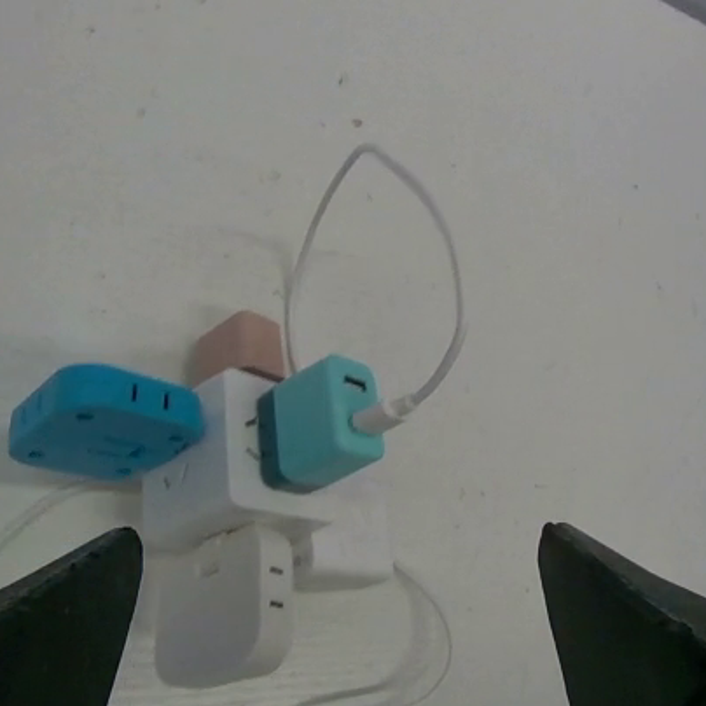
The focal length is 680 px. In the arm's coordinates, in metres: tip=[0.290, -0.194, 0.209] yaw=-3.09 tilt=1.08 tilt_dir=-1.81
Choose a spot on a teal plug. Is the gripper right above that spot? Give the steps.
Teal plug: pixel (310, 444)
Where the gripper would land: (182, 537)
Offset right in the image ≈ 0.032 m
Offset up in the image ≈ 0.033 m
Image right, in the arm's axes = (cos(yaw), sin(yaw)) = (cos(-3.09), sin(-3.09)) = (-0.999, -0.052)
Image up, in the arm's axes = (-sin(yaw), cos(yaw)) = (0.052, -0.999)
Move = offset right × image right + offset up × image up = 0.032 × (-0.999, -0.052) + 0.033 × (0.052, -0.999) = (-0.030, -0.035) m
Goal = tip + move = (0.290, -0.194) + (-0.030, -0.035) = (0.260, -0.229) m
Distance to move = √((-0.030)² + (-0.035)²) = 0.046 m
Lined up (within 0.02 m)? 0.046 ≥ 0.02, so no
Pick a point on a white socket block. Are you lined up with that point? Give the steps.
White socket block: pixel (224, 595)
Where the gripper would land: (182, 537)
Offset right in the image ≈ 0.012 m
Offset up in the image ≈ -0.022 m
Image right, in the arm's axes = (cos(yaw), sin(yaw)) = (cos(-3.09), sin(-3.09)) = (-0.999, -0.052)
Image up, in the arm's axes = (-sin(yaw), cos(yaw)) = (0.052, -0.999)
Move = offset right × image right + offset up × image up = 0.012 × (-0.999, -0.052) + (-0.022) × (0.052, -0.999) = (-0.013, 0.021) m
Goal = tip + move = (0.290, -0.194) + (-0.013, 0.021) = (0.277, -0.173) m
Distance to move = √((-0.013)² + 0.021²) = 0.025 m
Lined up (within 0.02 m)? 0.025 ≥ 0.02, so no
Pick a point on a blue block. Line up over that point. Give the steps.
Blue block: pixel (100, 420)
Where the gripper would land: (182, 537)
Offset right in the image ≈ -0.037 m
Offset up in the image ≈ 0.040 m
Image right, in the arm's axes = (cos(yaw), sin(yaw)) = (cos(-3.09), sin(-3.09)) = (-0.999, -0.052)
Image up, in the arm's axes = (-sin(yaw), cos(yaw)) = (0.052, -0.999)
Move = offset right × image right + offset up × image up = -0.037 × (-0.999, -0.052) + 0.040 × (0.052, -0.999) = (0.039, -0.038) m
Goal = tip + move = (0.290, -0.194) + (0.039, -0.038) = (0.329, -0.232) m
Distance to move = √(0.039² + (-0.038)²) = 0.054 m
Lined up to begin with (within 0.02 m)? 0.054 ≥ 0.02, so no
